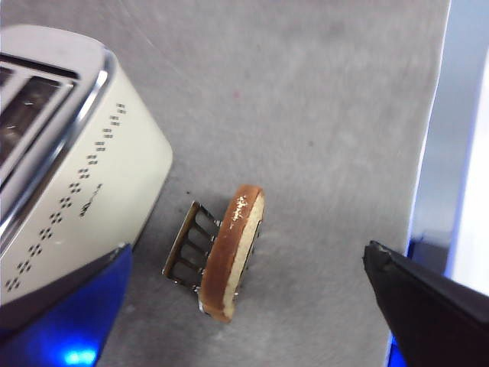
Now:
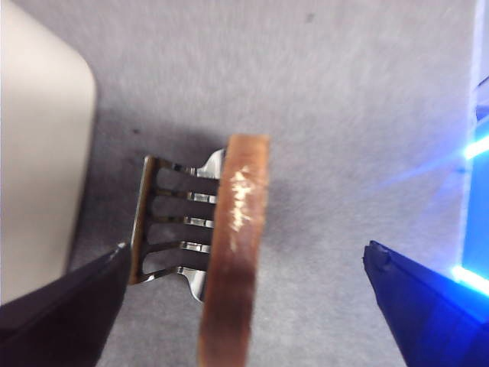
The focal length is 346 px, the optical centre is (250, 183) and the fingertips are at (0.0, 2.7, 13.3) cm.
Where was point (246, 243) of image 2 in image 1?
[237, 226]
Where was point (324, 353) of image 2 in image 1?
out of view
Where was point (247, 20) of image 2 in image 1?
[272, 139]
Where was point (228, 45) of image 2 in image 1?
[257, 151]
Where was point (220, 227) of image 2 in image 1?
[226, 218]
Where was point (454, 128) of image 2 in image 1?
[396, 225]
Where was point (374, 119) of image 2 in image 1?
[343, 210]
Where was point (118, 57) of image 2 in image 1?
[189, 148]
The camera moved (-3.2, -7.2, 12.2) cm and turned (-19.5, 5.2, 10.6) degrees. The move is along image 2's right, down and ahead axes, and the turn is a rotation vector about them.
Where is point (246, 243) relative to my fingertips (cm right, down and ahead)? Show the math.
In image 1: (237, 226)
Lens distortion: small
Without the rotation = (237, 226) rotated by (19.5, -5.2, -10.6) degrees = (202, 112)
Shift in y = 112 - 243 = -131 px
Pixels from centre = 112 - 183 = -71 px
Depth = (focal length * move down - pixels from centre * move ahead) / shift = (346 * (-7.2) - (-71) * 12.2) / (-131) = (-2491.2 - (-866.2)) / (-131) = -1625 / (-131) = 12.4 cm
Right of the camera = (x - centre x) * depth / focal length = (246 - 250) * 12.4 / 346 = -0.1 cm
Down from the camera = (y - centre y) * depth / focal length = (243 - 183) * 12.4 / 346 = 2.2 cm
Offset = (right, down, depth) - fingertips = (-0.1, 2.2, 12.4) - (0.0, 2.7, 13.3) = (-0.1, -0.5, -0.9) cm
Between the fingers? yes
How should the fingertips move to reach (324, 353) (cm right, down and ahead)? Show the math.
In image 1: out of view, so can't triangulate
Depth ~ 25.5 cm
Right of the camera = (x - centre x) * depth / focal length = (324 - 250) * 25.5 / 346 = 5.5 cm
Down from the camera = (y - centre y) * depth / focal length = (353 - 183) * 25.5 / 346 = 12.5 cm
Offset = (right, down, depth) - fingertips = (5.5, 12.5, 25.5) - (0.0, 2.7, 13.3) = (5.5, 9.8, 12.2) cm
Between the fingers? no
